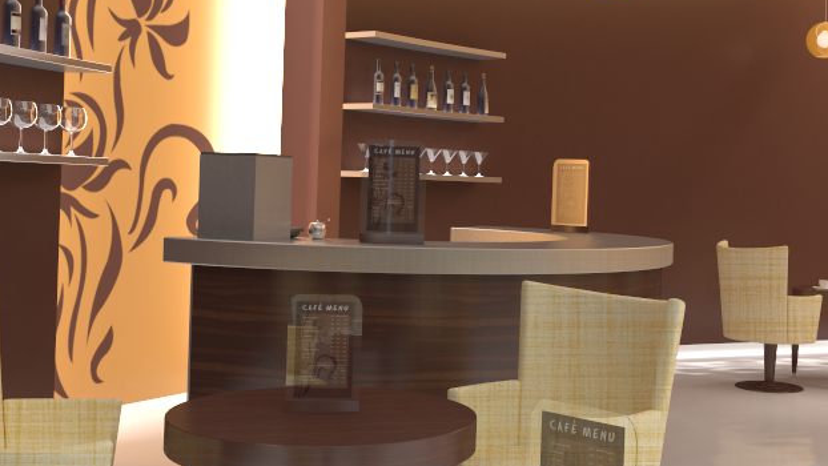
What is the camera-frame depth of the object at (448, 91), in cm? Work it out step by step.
Edges: (449, 70), (447, 112)
Physical size parallel to the image plane ≈ 28.7 cm
Size in pixels = √((449 − 447)² + (112 − 70)²) = 42 px
Focal length ≈ 1180 px
Distance = focal length × physical size ÷ size in pixels = 1180 × 28.7 ÷ 42 = 806.3 cm
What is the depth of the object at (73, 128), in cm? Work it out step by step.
Edges: (76, 102), (72, 156)
Physical size parallel to the image plane ≈ 24.1 cm
Size in pixels = √((76 − 72)² + (156 − 102)²) = 54 px
Distance = focal length × physical size ÷ size in pixels = 1180 × 24.1 ÷ 54 = 526.6 cm
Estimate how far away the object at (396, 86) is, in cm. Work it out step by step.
Edges: (396, 61), (394, 106)
Physical size parallel to the image plane ≈ 29.0 cm
Size in pixels = √((396 − 394)² + (106 − 61)²) = 45 px
Distance = focal length × physical size ÷ size in pixels = 1180 × 29.0 ÷ 45 = 760.4 cm
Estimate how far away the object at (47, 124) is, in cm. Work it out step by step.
Edges: (50, 103), (46, 155)
Physical size parallel to the image plane ≈ 22.7 cm
Size in pixels = √((50 − 46)² + (155 − 103)²) = 52 px
Distance = focal length × physical size ÷ size in pixels = 1180 × 22.7 ÷ 52 = 515.1 cm
